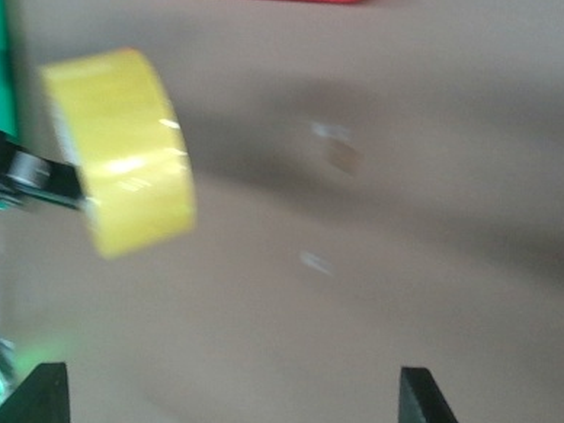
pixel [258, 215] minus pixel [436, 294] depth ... 8.9 cm
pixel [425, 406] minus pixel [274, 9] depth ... -37.0 cm
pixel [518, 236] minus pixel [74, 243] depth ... -34.2 cm
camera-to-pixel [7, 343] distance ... 97.1 cm
